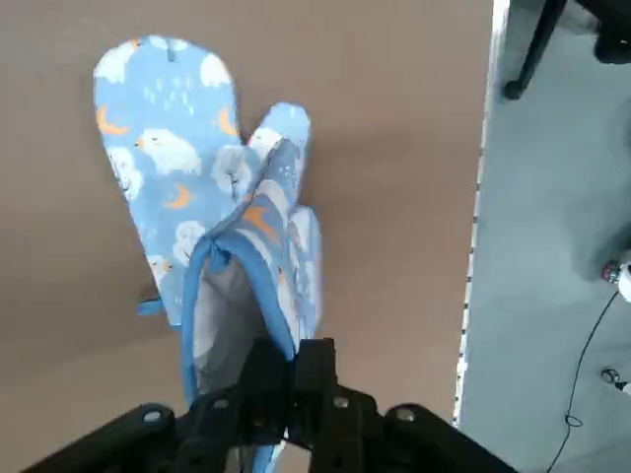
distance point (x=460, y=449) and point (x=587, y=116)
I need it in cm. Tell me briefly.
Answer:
~160.9 cm
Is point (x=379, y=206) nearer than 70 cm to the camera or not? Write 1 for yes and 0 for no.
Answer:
1
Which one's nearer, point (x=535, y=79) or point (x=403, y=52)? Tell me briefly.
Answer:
Point (x=403, y=52) is closer.
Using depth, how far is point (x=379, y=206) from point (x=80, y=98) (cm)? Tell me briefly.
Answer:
Looks like 28.7 cm.
